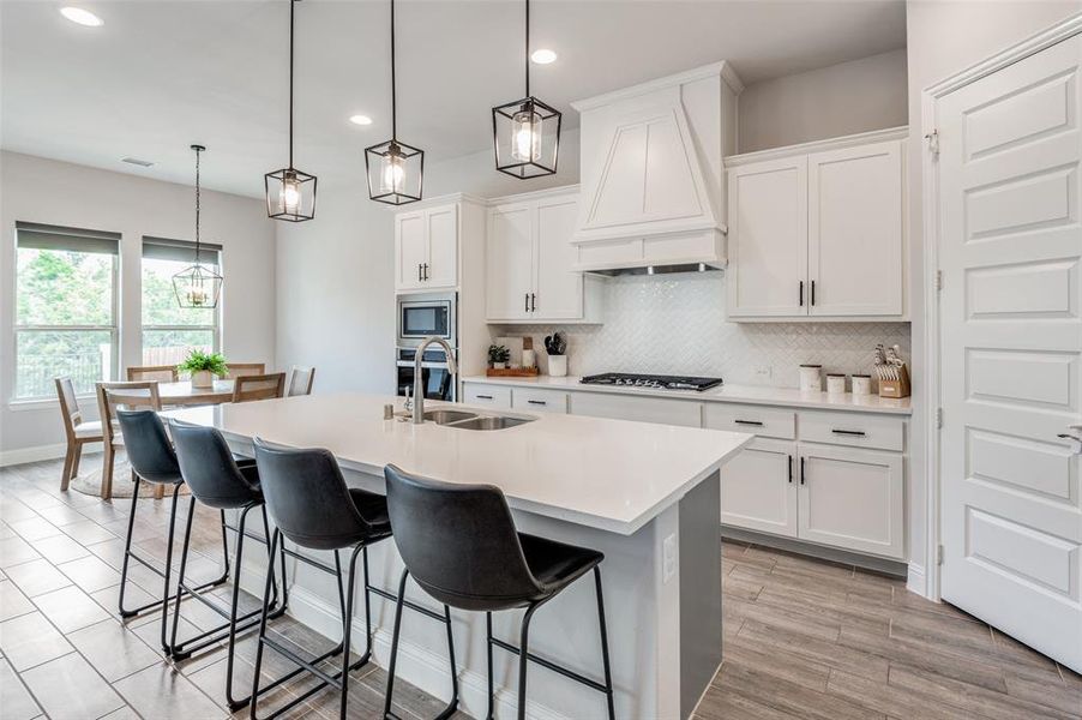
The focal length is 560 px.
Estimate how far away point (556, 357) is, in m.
4.648
